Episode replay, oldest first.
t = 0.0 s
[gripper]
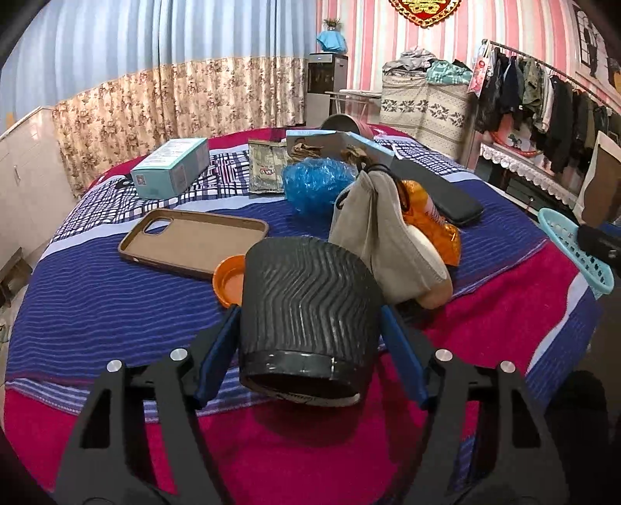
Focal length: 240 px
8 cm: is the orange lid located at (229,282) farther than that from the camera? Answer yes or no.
yes

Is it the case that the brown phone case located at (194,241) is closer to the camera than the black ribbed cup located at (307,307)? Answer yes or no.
no

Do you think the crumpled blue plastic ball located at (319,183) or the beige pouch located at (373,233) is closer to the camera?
the beige pouch

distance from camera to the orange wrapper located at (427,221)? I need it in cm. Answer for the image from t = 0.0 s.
around 13.6 cm

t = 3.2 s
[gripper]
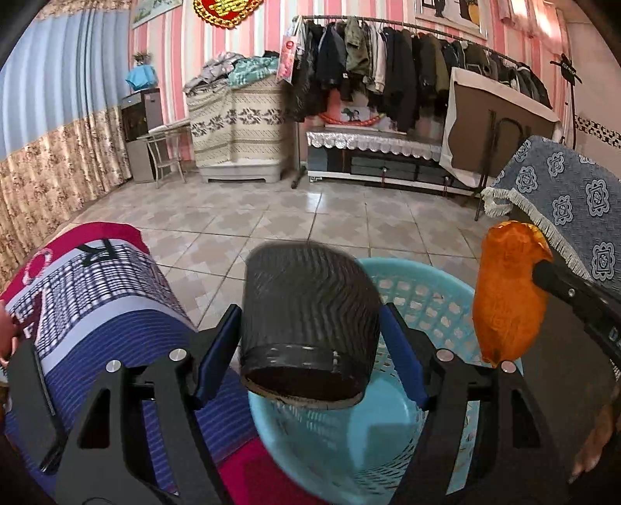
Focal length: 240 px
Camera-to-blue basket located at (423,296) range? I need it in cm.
around 26.1 cm

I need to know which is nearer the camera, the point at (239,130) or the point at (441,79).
the point at (441,79)

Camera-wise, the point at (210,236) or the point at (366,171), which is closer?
the point at (210,236)

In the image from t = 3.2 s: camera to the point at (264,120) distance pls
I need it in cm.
around 153.5 cm

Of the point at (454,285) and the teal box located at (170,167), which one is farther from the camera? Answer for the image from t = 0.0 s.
the teal box located at (170,167)

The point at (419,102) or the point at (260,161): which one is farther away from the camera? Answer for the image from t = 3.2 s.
the point at (260,161)

